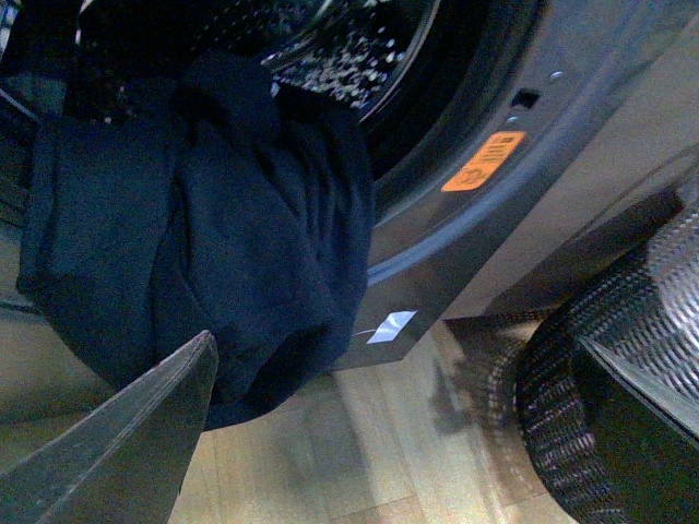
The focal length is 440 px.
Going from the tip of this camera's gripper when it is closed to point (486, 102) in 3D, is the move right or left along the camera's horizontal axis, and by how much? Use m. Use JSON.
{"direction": "right", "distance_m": 0.090}

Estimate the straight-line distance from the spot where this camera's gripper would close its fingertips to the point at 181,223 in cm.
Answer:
19.9

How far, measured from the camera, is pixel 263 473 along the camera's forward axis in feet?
1.937

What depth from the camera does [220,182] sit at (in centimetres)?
27.4

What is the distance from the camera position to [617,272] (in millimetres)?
541

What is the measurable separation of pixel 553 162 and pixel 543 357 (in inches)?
14.77

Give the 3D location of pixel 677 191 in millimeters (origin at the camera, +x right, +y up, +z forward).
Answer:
(360, 84, 474)

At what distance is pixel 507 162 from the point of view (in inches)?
14.58

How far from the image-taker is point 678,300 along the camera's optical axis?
0.460 meters

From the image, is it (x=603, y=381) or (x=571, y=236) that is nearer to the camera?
(x=603, y=381)

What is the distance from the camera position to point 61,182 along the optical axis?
0.246m

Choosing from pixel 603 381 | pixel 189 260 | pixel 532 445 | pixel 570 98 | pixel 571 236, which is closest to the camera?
pixel 603 381

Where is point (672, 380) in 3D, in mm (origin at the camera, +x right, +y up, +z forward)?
(344, -120, 460)

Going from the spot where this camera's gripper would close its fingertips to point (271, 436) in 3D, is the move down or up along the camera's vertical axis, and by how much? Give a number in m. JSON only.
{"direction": "down", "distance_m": 0.221}

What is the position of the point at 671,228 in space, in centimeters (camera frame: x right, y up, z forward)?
(36.2, 4.4, 48.5)

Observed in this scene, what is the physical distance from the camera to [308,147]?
0.319 meters

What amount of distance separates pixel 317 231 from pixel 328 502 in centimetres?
45.8

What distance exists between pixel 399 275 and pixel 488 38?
247 millimetres

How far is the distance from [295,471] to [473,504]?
0.282m

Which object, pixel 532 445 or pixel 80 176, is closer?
pixel 80 176

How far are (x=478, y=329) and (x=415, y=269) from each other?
40.1 centimetres

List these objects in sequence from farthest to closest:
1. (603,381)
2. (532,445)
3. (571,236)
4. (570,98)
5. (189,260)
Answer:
(532,445), (571,236), (570,98), (189,260), (603,381)

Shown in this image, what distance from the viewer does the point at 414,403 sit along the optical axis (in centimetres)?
70.9

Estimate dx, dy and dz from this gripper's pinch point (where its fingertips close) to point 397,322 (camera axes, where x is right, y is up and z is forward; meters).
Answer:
(0.053, -0.054, 0.477)

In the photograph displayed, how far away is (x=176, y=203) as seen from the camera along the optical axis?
0.871 ft

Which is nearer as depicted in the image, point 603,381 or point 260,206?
point 603,381

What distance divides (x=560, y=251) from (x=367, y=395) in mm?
361
